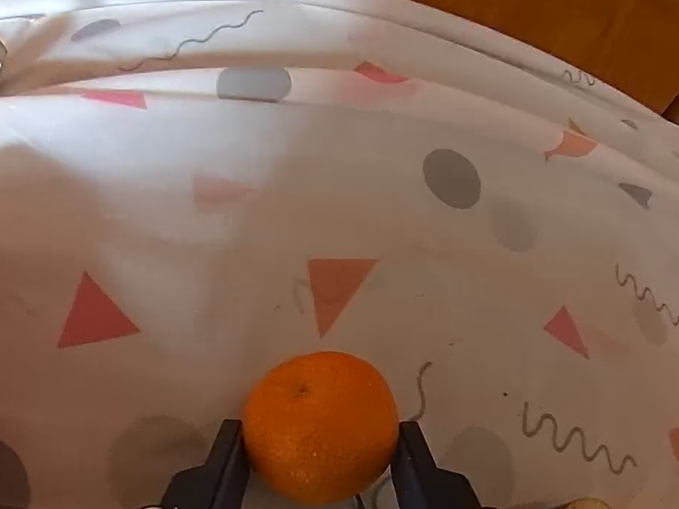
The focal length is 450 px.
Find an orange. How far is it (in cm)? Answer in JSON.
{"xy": [320, 420], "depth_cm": 10.4}
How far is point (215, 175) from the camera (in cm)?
16.7
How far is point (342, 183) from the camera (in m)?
0.178
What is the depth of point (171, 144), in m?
0.160
